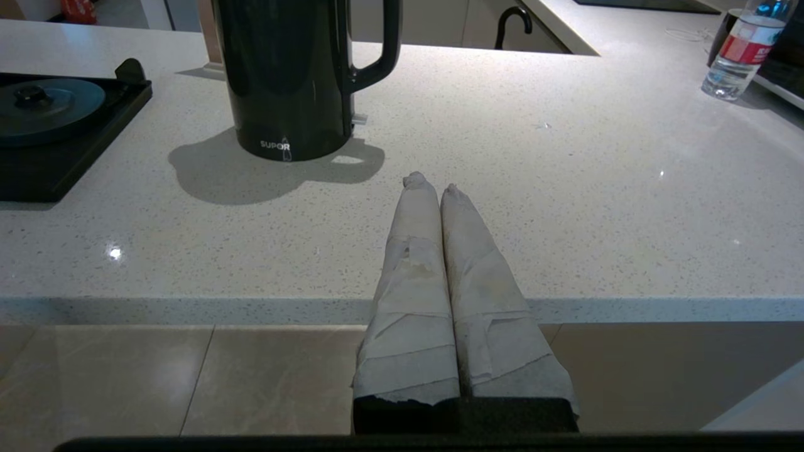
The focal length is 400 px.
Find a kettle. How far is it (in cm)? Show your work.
Location: (294, 80)
Edges: (227, 80), (379, 80)
Span in pixels = 379 - 227 = 152 px
True span ~ 15.5 cm
Distance from the camera = focal length * true span / span in pixels = 400 * 15.5 / 152 = 40.8 cm
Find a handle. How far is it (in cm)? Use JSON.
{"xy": [367, 76], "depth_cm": 43.2}
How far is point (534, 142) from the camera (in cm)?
50.3
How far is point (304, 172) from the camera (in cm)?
42.1
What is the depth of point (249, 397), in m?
1.115
